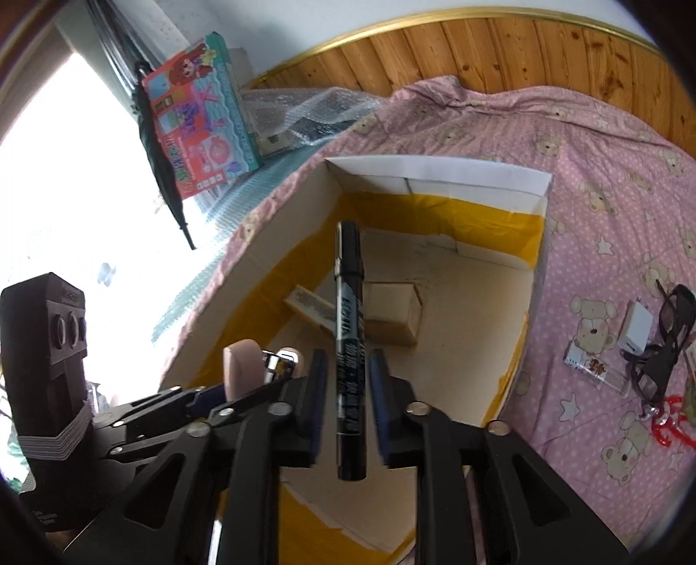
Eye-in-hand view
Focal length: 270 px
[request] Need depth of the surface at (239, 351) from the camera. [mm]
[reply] 135
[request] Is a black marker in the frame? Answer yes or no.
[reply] Yes
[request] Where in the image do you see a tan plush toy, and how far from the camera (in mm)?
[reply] Can't see any tan plush toy
